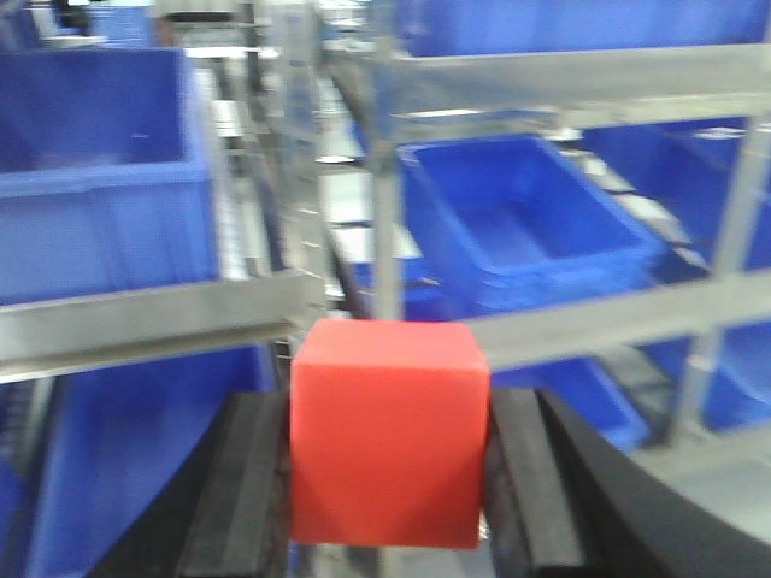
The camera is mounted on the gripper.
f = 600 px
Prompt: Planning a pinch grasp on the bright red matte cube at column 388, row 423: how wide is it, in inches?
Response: Approximately 1.3in.

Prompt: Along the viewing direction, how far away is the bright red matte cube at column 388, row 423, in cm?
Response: Approximately 9.9cm.

